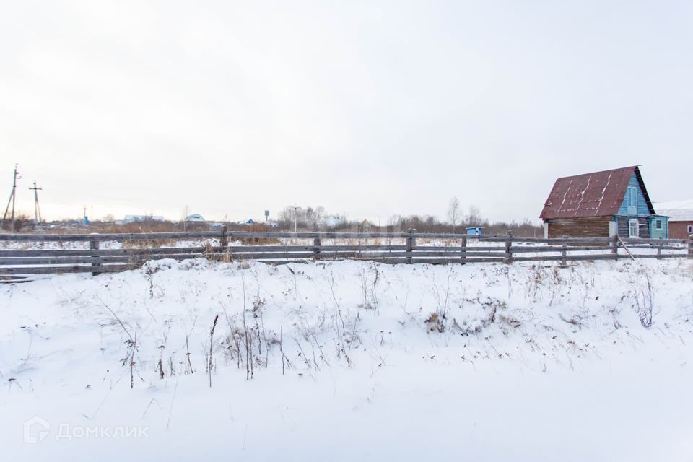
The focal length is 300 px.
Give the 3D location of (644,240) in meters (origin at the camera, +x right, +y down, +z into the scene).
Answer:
(14.04, 0.42, 14.05)

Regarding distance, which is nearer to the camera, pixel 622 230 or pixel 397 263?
pixel 397 263

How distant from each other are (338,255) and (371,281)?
277 cm

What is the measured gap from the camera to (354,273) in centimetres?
891

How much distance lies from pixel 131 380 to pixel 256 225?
22465mm

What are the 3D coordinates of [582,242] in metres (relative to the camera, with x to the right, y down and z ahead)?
(10.33, 0.49, 13.09)

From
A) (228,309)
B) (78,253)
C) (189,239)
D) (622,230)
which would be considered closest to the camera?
(228,309)

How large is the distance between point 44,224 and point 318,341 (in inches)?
1575

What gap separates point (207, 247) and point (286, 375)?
6.87 meters

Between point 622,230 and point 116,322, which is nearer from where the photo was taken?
point 116,322

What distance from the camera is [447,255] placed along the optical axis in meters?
11.4

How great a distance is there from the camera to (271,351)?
473cm

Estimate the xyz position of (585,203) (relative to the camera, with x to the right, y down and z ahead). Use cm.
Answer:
(2146, -243, 2688)

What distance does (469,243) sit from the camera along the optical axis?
971 inches

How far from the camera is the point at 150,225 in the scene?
856 inches

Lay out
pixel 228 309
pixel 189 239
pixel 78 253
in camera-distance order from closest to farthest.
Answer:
pixel 228 309
pixel 78 253
pixel 189 239

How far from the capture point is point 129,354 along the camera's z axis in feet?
14.4

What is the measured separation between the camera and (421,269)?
1019 cm

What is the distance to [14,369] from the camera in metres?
4.02

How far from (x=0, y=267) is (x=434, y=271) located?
39.5 feet

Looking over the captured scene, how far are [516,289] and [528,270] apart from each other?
329 cm

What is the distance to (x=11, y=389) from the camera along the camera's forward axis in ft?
11.9
